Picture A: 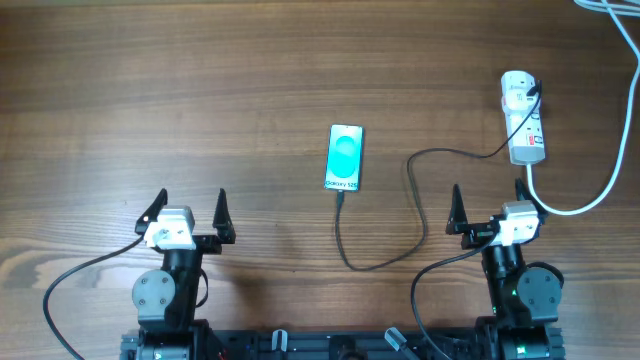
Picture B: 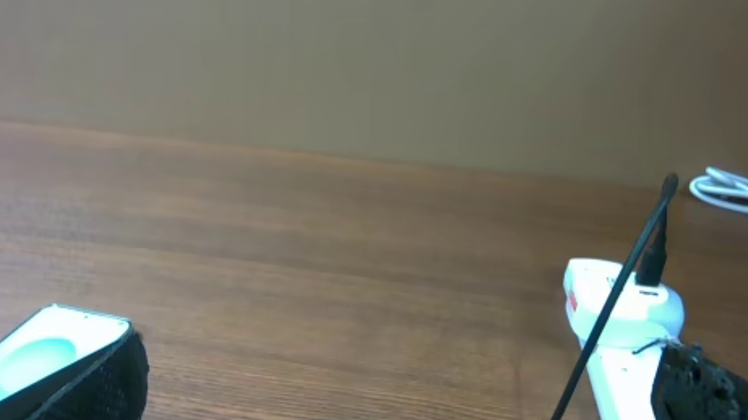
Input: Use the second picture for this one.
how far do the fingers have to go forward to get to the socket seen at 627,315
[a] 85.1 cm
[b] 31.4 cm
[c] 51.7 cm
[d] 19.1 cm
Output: d
